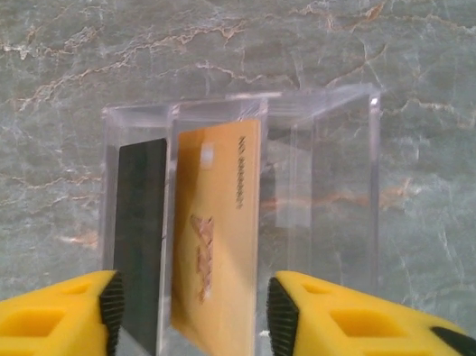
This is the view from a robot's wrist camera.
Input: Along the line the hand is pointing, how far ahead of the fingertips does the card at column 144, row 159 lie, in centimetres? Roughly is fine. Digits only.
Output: 7
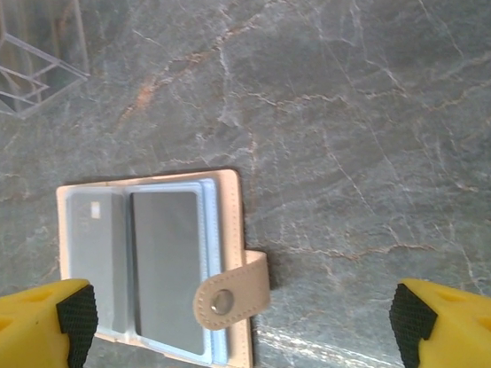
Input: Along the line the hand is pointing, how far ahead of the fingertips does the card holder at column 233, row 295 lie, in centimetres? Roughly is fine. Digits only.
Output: 4
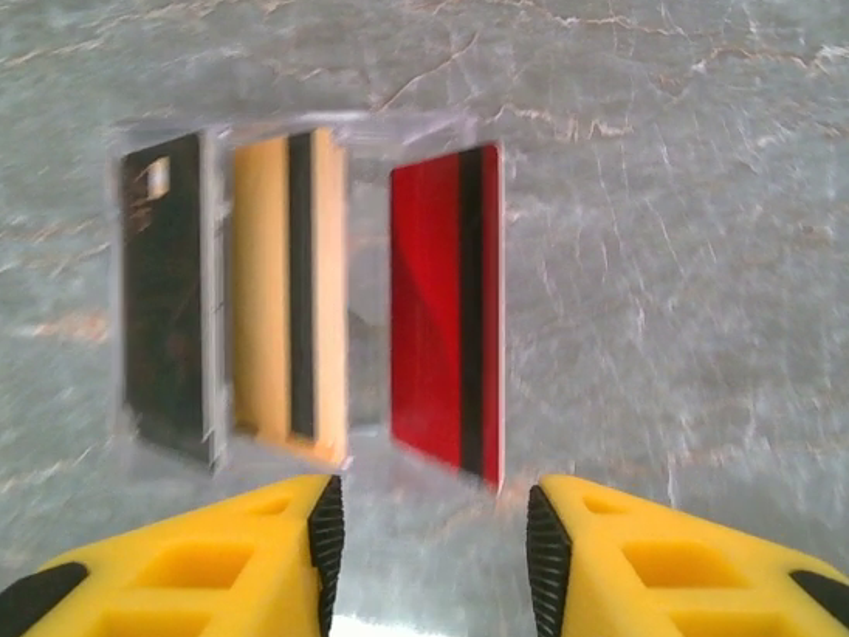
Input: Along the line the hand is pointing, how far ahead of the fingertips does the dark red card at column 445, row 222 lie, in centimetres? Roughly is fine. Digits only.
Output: 8
